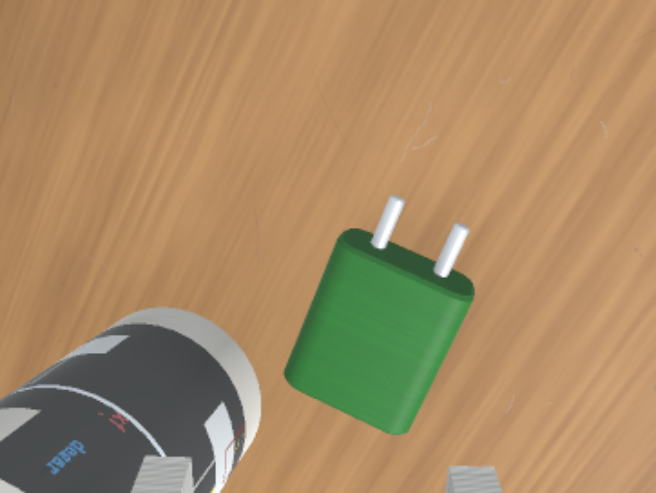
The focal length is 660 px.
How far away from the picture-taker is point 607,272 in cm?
18.2

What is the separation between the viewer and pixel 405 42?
0.179 metres

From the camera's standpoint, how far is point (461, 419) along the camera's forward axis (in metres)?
0.204

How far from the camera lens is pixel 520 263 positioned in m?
0.187

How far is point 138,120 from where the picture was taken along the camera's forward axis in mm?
204

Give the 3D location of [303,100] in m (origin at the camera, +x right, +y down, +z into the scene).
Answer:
(-0.007, -0.042, 0.190)

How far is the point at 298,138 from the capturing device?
194 millimetres

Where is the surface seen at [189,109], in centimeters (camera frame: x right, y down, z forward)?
(-4.2, -4.1, 19.9)

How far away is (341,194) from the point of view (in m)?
0.195

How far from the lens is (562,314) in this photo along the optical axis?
188 millimetres

